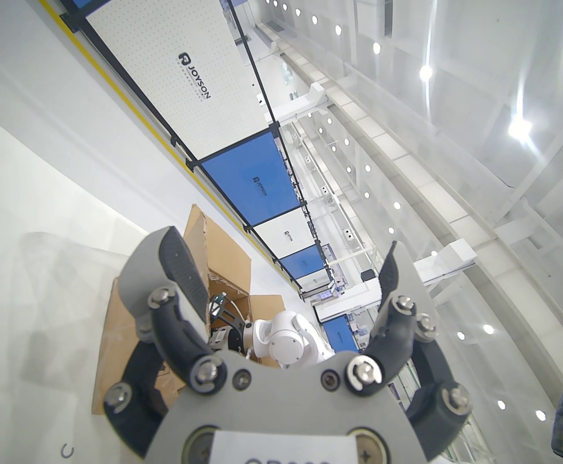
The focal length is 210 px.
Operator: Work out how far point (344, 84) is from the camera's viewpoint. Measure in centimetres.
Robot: ~733.1 centimetres.
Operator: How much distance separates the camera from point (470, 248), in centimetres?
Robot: ~470.5 centimetres.
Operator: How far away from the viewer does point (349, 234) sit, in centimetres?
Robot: ~773.3 centimetres.
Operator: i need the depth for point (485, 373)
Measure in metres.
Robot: ~5.120 metres.
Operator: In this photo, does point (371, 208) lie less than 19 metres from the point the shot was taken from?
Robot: Yes.
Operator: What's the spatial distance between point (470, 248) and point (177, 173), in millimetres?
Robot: ~6056 millimetres.
